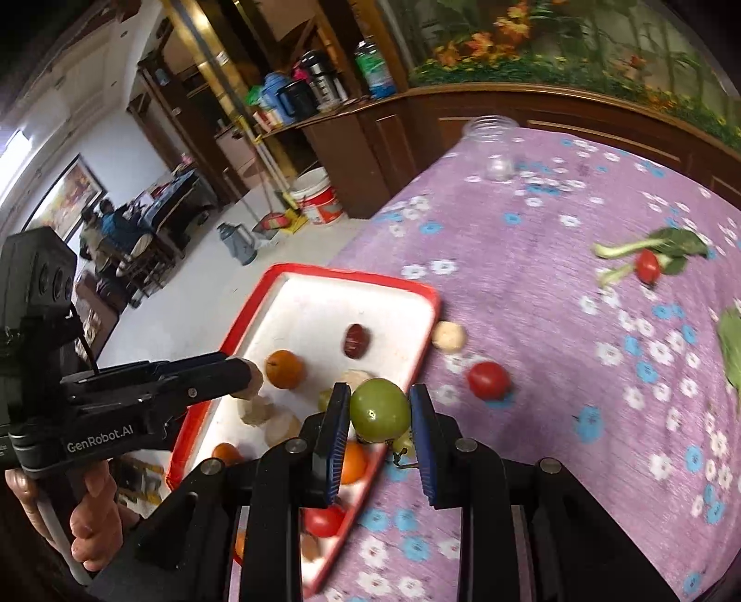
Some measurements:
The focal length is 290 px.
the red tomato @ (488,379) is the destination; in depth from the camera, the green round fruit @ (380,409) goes farther
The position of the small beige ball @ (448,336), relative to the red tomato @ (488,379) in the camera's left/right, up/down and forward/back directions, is 2.3cm to the left, 2.9cm up and 3.7cm forward.
